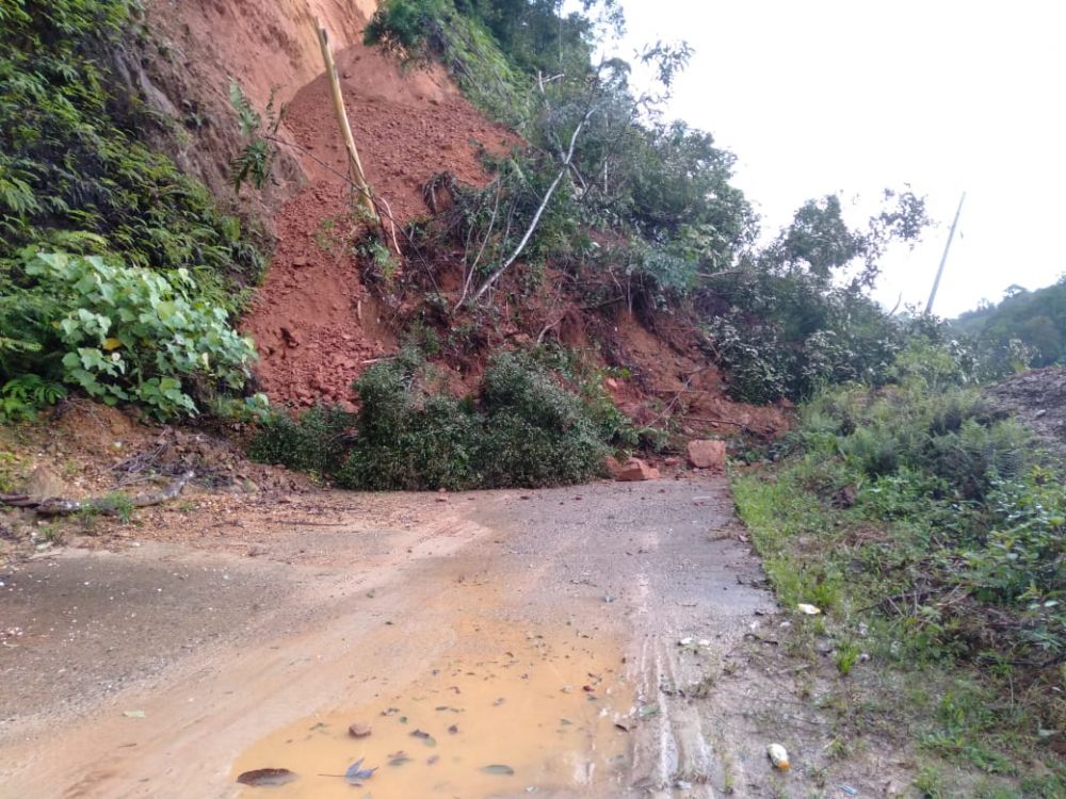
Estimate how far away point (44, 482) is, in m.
5.168
